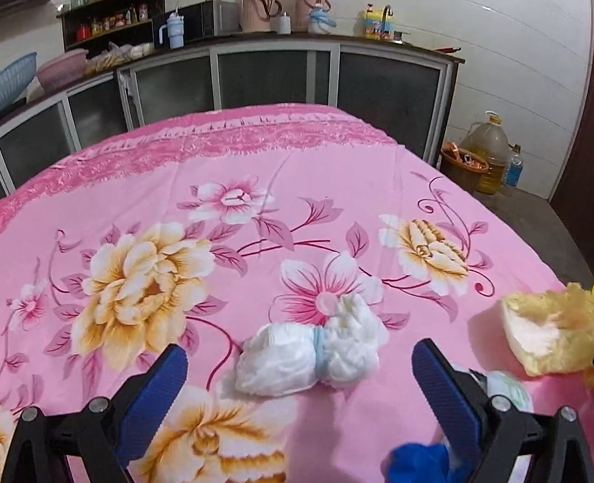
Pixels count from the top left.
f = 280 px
Input: Give me the direct distance from the surface at (104,221) to the surface at (514,349). Reply in plain English.
Output: Straight-line distance, the surface at (104,221) to the surface at (514,349): 0.393 m.
Input: How big is the depth gap between the surface at (262,122) and the surface at (70,237)? Answer in a sentence.
Output: Compared with the surface at (70,237), the surface at (262,122) is farther from the lens by 0.247 m.
Input: i need the depth for the surface at (104,221)
Answer in a sentence.
Output: Seen from the camera, the surface at (104,221) lies at a depth of 0.263 m.
Input: Depth to the surface at (514,349), please. Answer in a sentence.
Output: The surface at (514,349) sits 0.135 m from the camera.
